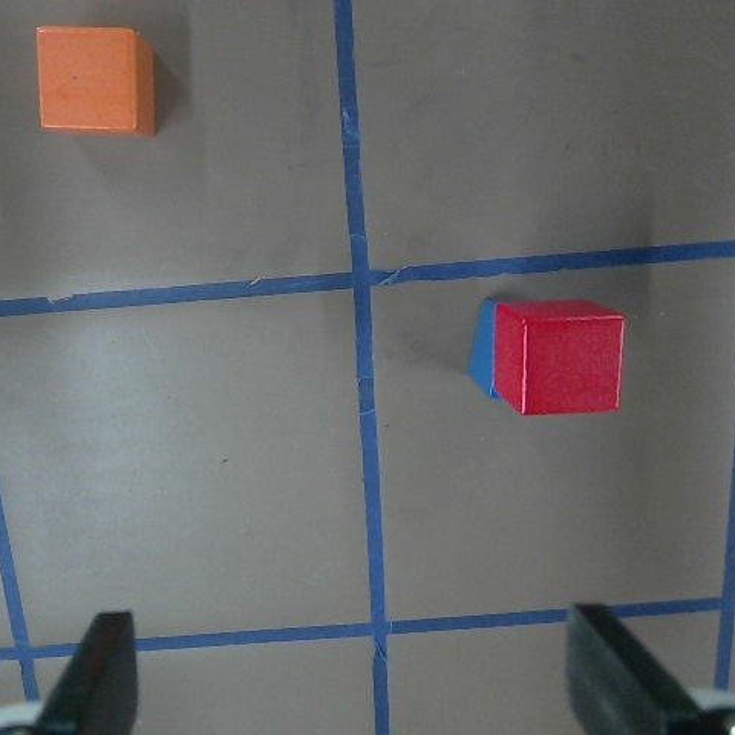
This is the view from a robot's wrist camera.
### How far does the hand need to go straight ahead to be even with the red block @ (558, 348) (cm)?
About 18.7 centimetres.

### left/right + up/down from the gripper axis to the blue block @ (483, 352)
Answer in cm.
Right: 9.8 centimetres and up: 3.8 centimetres.

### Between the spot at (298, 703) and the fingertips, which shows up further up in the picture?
The fingertips.

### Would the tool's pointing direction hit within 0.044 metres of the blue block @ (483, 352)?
No.

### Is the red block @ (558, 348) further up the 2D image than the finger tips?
Yes.

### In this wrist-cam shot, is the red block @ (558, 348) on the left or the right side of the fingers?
Right.

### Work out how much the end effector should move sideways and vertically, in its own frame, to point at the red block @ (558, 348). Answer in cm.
Right: 11.4 centimetres and up: 4.7 centimetres.

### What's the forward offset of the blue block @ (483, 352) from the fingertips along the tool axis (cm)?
About 26.2 centimetres.

